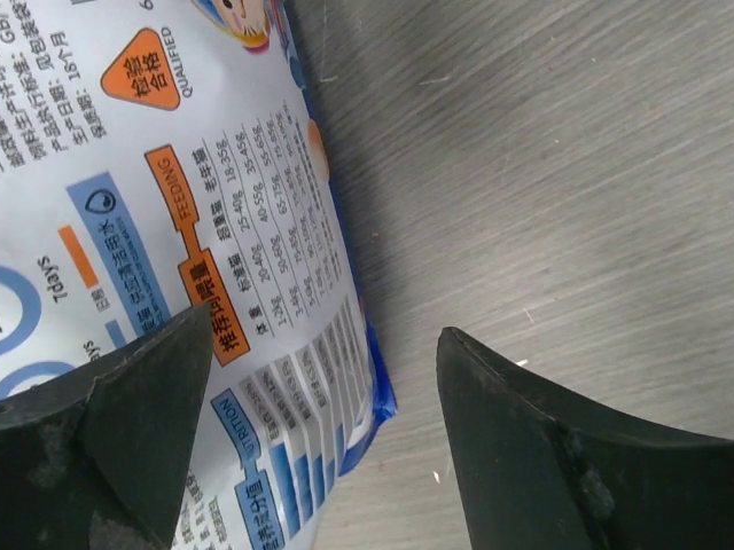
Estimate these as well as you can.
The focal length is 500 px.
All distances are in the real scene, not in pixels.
pixel [235, 46] to pixel [49, 463] straight line: 13 cm.
how much farther pixel [500, 221] is than pixel [240, 453]: 7 cm.
pixel [500, 221]–pixel [153, 155] distance: 15 cm.
closer to viewer pixel [47, 347] vs pixel [235, 46]: Pixel [47, 347].
pixel [153, 155] camera range: 13 cm.
depth to pixel [49, 463]: 7 cm.
depth of pixel [383, 442]: 31 cm.
3D dist pixel [383, 442] to pixel [47, 347]: 22 cm.
